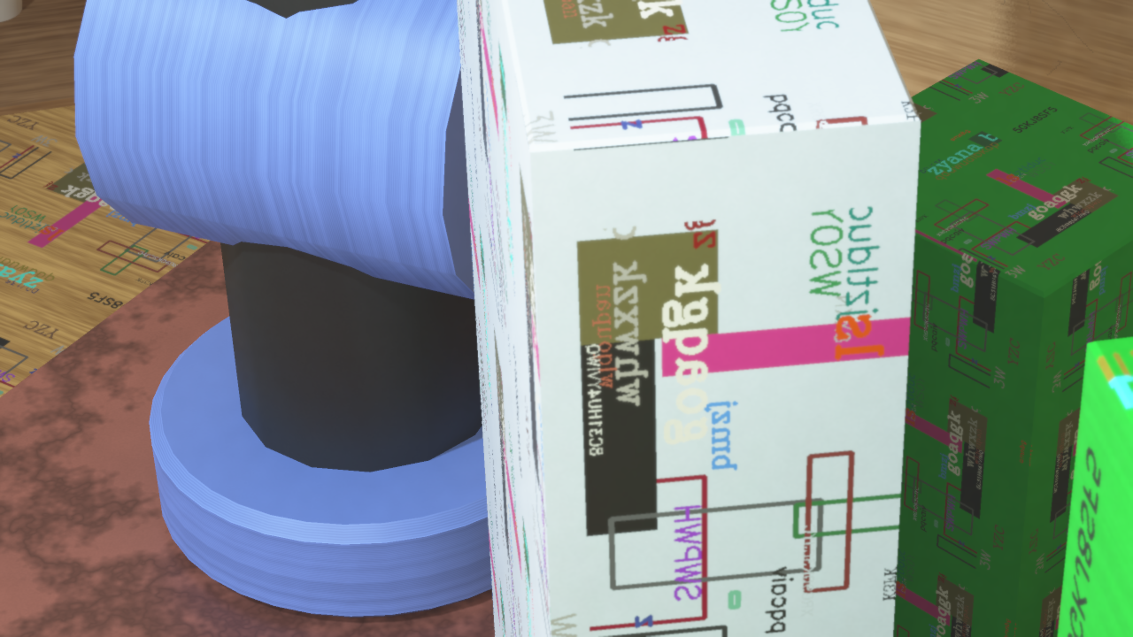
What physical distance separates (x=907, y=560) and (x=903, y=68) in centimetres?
45.2

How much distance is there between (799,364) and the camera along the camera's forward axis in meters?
0.431

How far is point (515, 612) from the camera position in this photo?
59.4cm

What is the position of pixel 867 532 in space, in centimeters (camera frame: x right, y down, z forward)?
(5.1, 3.6, 45.2)

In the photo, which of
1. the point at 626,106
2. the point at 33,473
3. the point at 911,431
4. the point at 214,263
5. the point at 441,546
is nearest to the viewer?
the point at 626,106

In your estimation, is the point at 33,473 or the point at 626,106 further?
the point at 33,473

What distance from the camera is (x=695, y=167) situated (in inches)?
16.03

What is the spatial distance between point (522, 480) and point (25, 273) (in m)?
1.702

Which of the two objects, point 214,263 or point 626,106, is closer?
point 626,106

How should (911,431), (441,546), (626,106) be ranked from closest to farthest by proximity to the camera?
1. (626,106)
2. (911,431)
3. (441,546)

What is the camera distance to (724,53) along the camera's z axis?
0.424m

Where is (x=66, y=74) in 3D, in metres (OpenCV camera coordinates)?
(-0.450, -0.220, 2.405)

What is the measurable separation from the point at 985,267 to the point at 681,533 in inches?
5.59

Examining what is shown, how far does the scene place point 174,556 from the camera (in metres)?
0.802

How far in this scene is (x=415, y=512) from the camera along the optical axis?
76.0cm

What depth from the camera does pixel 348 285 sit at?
0.739 m

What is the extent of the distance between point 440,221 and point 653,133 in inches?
11.47

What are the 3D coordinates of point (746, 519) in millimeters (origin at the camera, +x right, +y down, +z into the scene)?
(30, 34, 448)

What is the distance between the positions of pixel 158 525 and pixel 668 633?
381 millimetres

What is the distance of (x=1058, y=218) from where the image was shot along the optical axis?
22.71 inches

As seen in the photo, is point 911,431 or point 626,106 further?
point 911,431

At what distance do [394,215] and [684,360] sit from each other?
11.01 inches

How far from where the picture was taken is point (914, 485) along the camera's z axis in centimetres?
61.0
